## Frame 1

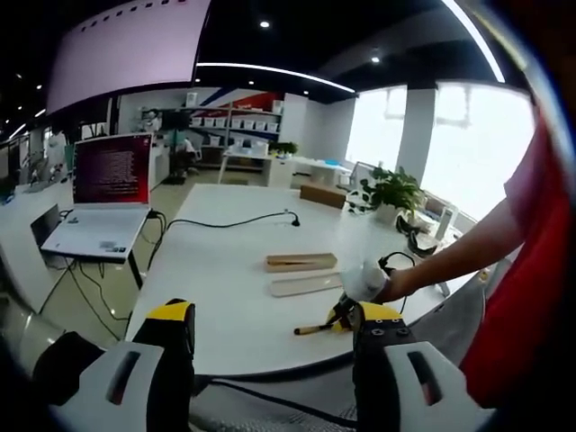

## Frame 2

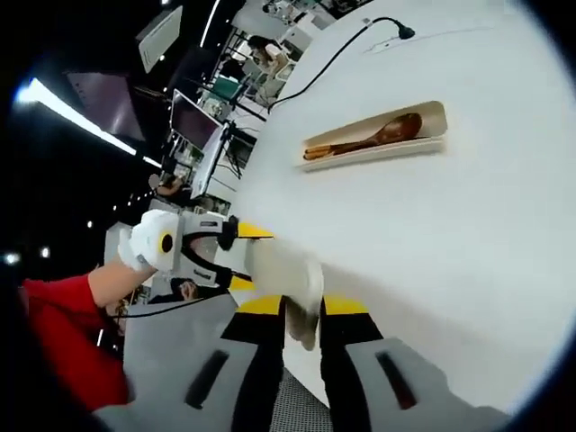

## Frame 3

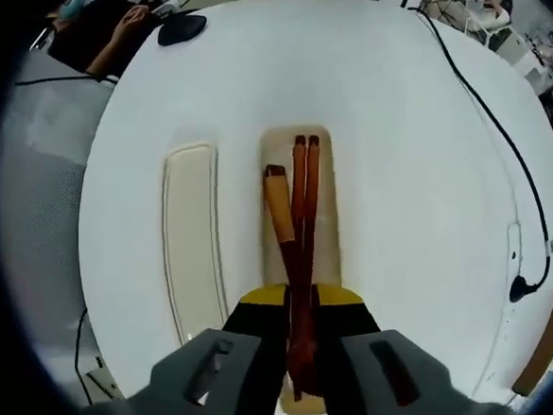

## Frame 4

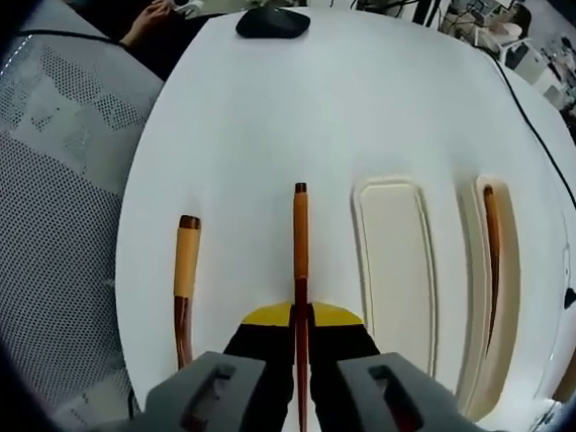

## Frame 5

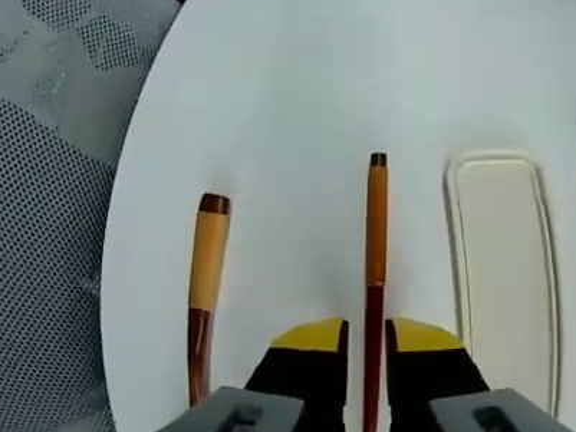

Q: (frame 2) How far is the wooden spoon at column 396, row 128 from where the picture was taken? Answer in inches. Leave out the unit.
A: 6.8
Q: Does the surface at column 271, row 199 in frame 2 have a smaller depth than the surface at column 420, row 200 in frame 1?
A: yes
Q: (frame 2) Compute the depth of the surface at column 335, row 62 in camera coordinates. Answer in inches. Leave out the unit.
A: 15.4
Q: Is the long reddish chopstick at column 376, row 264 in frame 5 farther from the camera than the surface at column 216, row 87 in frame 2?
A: no
